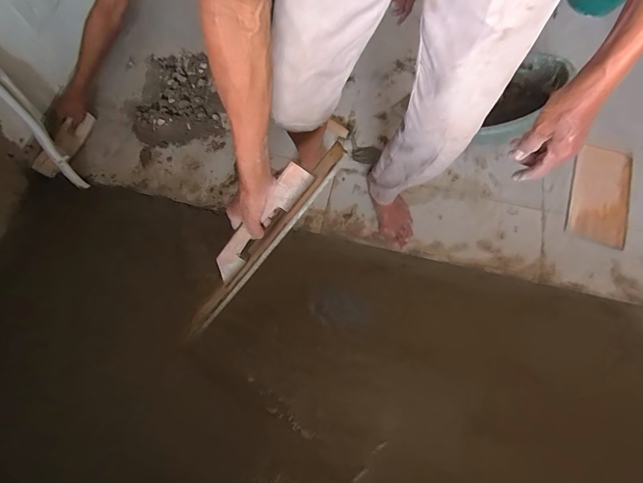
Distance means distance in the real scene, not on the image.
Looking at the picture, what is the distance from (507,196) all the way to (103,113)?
4.243 feet

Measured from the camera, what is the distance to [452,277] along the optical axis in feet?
2.995

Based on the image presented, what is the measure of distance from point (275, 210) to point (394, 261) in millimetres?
453

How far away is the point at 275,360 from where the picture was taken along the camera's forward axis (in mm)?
834

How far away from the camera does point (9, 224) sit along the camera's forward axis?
35.58 inches

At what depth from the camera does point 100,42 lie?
963mm

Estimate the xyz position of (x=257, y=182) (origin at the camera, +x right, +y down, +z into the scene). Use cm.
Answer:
(-10.0, -9.2, 52.1)

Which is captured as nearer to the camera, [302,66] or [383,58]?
[302,66]

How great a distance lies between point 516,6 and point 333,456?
87.1cm

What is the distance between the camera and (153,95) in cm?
110.1

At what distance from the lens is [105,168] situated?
39.77 inches

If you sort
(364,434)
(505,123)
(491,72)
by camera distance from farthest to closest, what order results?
(505,123), (364,434), (491,72)

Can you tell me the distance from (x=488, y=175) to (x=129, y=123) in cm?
114.2

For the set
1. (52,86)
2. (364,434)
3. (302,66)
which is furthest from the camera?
(52,86)

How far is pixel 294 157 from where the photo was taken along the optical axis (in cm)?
105.6

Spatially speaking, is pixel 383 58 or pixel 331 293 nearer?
pixel 331 293

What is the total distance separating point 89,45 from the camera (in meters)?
0.956

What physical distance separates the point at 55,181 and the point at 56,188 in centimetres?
2.3

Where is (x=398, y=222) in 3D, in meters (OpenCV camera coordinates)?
(0.214, -0.052, 0.948)

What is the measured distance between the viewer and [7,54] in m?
0.868

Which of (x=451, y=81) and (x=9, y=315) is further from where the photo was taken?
(x=9, y=315)

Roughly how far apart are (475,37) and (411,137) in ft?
0.665

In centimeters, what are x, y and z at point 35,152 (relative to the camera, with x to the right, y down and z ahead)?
(-85.9, -26.9, 97.4)
